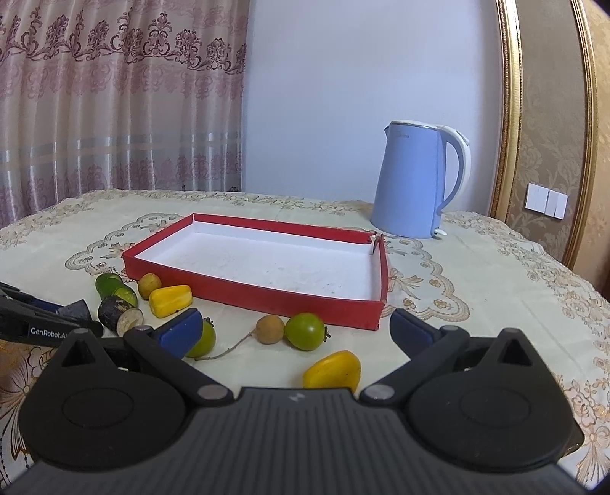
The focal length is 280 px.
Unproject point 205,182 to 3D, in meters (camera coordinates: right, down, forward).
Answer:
(-0.461, -0.296, 1.370)

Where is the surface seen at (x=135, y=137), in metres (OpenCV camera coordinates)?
(-0.666, -0.427, 0.983)

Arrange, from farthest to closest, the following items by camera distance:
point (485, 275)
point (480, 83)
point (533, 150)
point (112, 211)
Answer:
1. point (480, 83)
2. point (533, 150)
3. point (112, 211)
4. point (485, 275)

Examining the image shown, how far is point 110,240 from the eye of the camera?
16.62 inches

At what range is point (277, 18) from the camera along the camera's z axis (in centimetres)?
111.3

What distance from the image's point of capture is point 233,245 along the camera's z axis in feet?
1.421

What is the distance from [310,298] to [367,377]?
0.297ft

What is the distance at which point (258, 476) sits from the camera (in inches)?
1.33

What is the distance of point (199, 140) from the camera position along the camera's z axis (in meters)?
1.271

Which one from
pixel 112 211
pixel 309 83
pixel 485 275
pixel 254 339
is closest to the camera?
pixel 254 339

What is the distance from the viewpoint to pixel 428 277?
0.376 metres

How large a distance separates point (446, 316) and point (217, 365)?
0.250 meters

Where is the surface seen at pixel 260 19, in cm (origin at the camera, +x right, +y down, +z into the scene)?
(-18.9, -116.7, 115.2)

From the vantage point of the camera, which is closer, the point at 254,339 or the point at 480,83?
the point at 254,339

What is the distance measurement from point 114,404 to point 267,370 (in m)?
0.181

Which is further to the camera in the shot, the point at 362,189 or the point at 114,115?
the point at 362,189

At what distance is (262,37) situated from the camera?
1.190 m

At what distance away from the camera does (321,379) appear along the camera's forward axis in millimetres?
167

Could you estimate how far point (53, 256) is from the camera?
343 millimetres

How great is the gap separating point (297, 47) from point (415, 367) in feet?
4.685

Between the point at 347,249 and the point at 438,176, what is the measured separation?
251 millimetres

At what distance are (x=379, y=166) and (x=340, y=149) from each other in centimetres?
18.8
